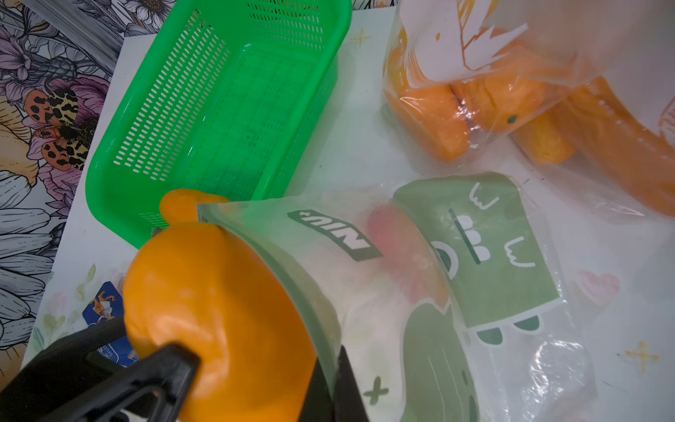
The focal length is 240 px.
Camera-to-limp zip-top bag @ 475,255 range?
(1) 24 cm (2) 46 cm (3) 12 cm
(1)
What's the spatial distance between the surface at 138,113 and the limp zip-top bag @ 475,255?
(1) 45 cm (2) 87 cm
(1)
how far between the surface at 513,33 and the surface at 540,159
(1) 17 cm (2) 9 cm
(1)
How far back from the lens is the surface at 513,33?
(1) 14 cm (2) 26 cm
(1)
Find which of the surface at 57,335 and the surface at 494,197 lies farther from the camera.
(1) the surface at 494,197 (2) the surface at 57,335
(2)
